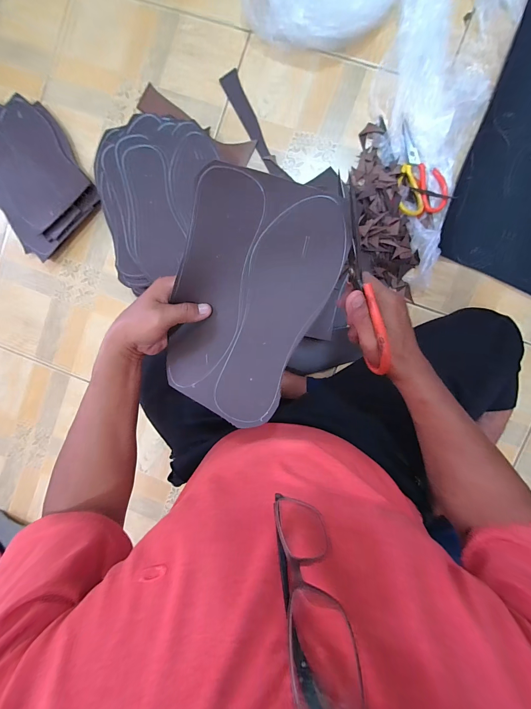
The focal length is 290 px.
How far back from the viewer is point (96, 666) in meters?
0.163

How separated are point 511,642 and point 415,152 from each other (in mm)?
692

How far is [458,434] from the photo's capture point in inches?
12.96

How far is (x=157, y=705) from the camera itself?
147 mm

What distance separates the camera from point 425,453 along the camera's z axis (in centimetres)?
35.8

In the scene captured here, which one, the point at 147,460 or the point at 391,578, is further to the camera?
the point at 147,460

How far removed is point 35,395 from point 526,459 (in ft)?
3.471

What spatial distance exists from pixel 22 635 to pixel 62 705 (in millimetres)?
65

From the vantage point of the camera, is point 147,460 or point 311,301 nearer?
point 311,301

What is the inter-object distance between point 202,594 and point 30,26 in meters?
1.062

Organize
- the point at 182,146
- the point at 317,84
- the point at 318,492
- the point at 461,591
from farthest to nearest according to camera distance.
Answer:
the point at 317,84 > the point at 182,146 > the point at 318,492 > the point at 461,591

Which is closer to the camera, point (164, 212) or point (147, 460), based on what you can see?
point (164, 212)

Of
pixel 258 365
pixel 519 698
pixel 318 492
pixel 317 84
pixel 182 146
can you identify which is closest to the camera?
pixel 519 698

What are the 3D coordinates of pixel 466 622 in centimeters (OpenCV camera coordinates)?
(12.7, 16.9, 18.5)

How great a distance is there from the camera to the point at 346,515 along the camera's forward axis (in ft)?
0.874

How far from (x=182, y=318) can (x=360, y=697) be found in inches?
12.72

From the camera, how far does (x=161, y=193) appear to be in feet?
1.727

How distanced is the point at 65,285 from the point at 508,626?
0.835 m

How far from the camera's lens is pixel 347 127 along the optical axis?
582 millimetres

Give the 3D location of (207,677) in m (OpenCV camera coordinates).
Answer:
(-0.031, 0.170, 0.154)

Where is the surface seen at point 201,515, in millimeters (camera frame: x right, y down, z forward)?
(-56, 140, 255)

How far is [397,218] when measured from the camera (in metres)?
0.555

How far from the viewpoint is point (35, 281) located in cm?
65.2
